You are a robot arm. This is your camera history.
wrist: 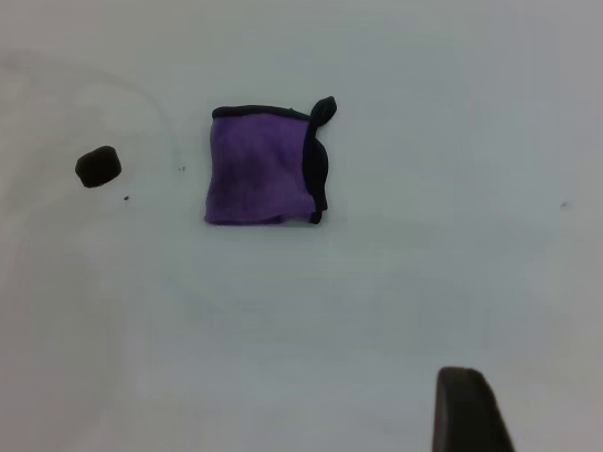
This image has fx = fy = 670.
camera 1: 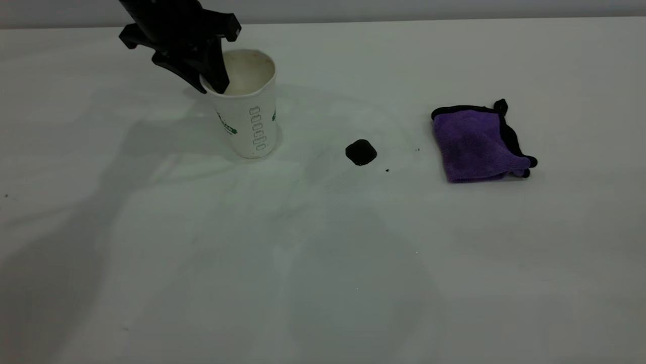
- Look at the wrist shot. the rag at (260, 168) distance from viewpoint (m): 0.586
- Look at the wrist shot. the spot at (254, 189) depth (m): 0.576
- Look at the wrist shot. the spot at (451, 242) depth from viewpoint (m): 0.554
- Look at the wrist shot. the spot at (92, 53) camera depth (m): 0.681
